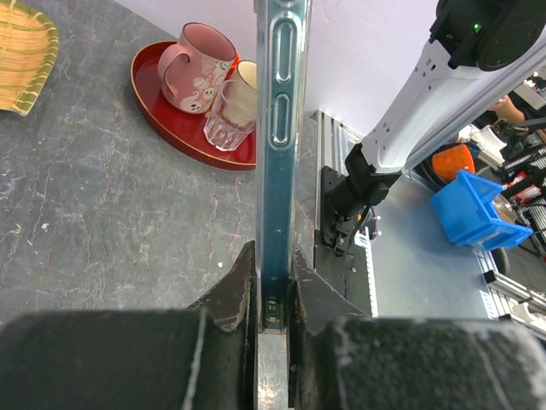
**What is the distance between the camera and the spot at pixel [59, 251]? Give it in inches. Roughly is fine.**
14

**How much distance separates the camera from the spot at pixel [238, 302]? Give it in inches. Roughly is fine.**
3

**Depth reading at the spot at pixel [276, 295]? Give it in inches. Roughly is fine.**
4

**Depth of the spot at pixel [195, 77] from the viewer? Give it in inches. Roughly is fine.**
20

